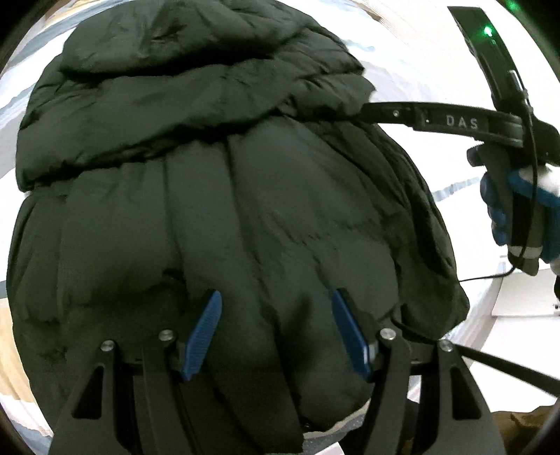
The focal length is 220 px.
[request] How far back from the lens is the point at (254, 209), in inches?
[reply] Approx. 6.6 in.
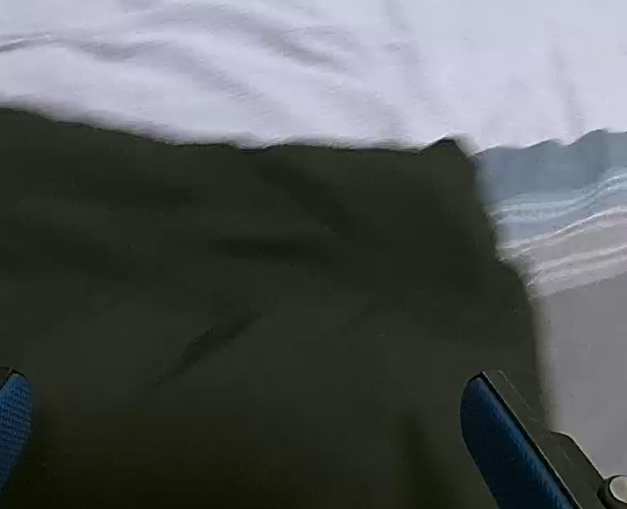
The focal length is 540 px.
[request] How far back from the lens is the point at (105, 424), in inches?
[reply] Approx. 5.6 in.
